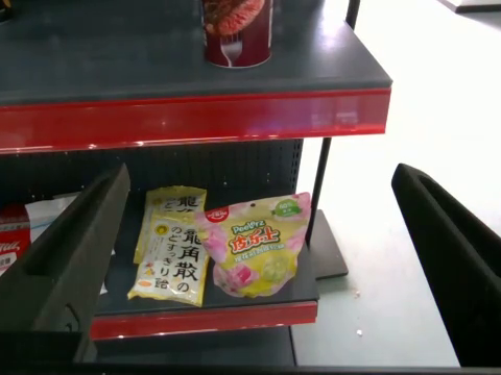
1. teleop here, will the yellow packet at (x=172, y=267) fit between the pads at 6 cm open? Yes or no?
no
2. Would you say the can at (x=237, y=20) or the yellow packet at (x=172, y=267) is farther from the camera? Use a full sentence.
When the can at (x=237, y=20) and the yellow packet at (x=172, y=267) are compared by camera distance, the farther is the yellow packet.
